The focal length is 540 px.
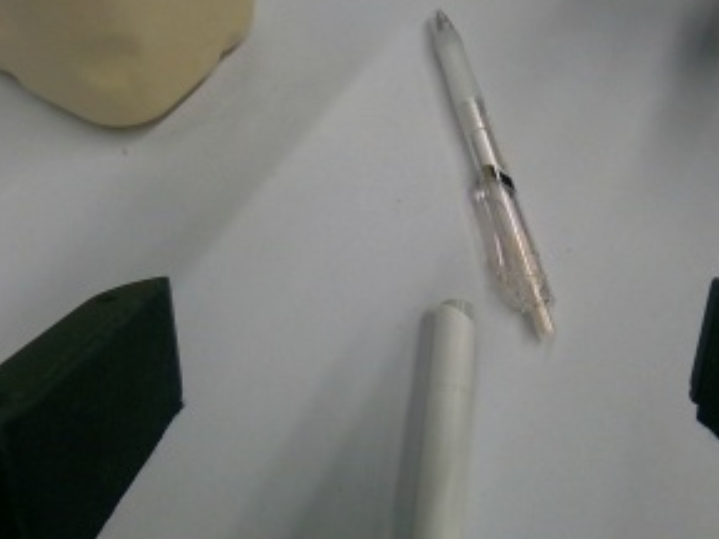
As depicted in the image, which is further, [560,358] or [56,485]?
[560,358]

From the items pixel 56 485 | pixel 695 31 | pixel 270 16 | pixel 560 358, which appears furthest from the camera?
pixel 695 31

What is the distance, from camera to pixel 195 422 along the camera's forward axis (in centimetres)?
15.6

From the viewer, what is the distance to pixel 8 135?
185 mm

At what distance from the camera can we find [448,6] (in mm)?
247

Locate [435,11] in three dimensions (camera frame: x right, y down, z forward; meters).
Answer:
(0.035, -0.118, 0.244)

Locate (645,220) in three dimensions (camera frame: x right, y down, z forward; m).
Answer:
(0.115, -0.020, 0.211)

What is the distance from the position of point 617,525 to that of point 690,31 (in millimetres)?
246

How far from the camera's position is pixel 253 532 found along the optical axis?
0.480ft

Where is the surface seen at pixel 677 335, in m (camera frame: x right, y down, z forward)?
(0.116, 0.024, 0.191)

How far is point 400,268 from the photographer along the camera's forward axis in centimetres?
18.6

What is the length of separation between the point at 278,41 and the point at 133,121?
0.073 m

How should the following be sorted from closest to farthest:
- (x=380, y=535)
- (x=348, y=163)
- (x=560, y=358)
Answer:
(x=380, y=535) → (x=560, y=358) → (x=348, y=163)

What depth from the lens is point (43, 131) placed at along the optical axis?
18.8 centimetres

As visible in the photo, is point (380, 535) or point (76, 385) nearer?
point (76, 385)

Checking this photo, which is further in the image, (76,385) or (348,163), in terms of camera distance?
(348,163)

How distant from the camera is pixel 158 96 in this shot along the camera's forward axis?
178 mm

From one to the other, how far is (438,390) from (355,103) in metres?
0.118

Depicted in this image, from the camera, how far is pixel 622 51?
0.253m

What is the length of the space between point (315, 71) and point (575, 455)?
170 mm

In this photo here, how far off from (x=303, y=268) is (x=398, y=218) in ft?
0.130

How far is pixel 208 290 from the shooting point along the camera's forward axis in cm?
17.3

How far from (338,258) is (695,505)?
0.455 feet
